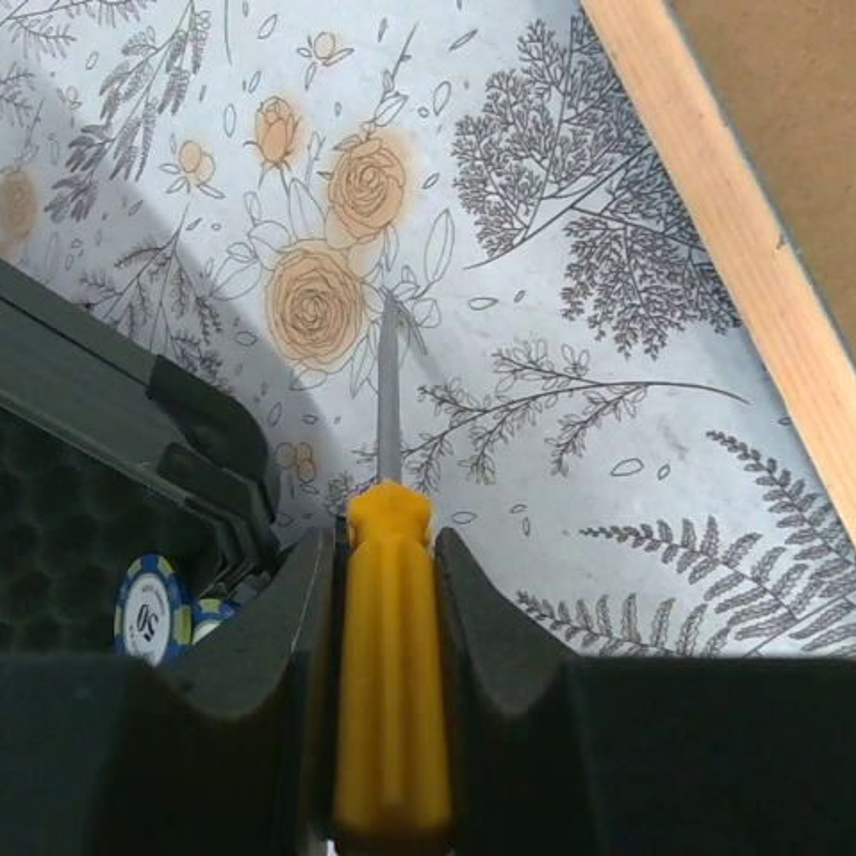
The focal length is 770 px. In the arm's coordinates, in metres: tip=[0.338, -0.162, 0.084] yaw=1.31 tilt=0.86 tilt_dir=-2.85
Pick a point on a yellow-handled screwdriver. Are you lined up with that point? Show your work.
Yellow-handled screwdriver: at (391, 798)
Going straight down, the gripper lands at: (536, 466)
Offset right in the picture ≈ 0.037 m (measured parallel to the ground, though from here the point appears left of the landing spot)
Offset up in the picture ≈ -0.010 m
Picture right, in the arm's axes = (cos(yaw), sin(yaw)) = (cos(1.31), sin(1.31)) = (0.258, 0.966)
Picture up, in the arm's axes = (-sin(yaw), cos(yaw)) = (-0.966, 0.258)
Move = offset right × picture right + offset up × picture up = 0.037 × (0.258, 0.966) + (-0.010) × (-0.966, 0.258) = (0.019, 0.033) m
Goal = tip + move = (0.338, -0.162) + (0.019, 0.033) = (0.357, -0.129) m
Length of the move = √(0.019² + 0.033²) = 0.038 m
Lined up (within 0.02 m)? 0.038 ≥ 0.02, so no
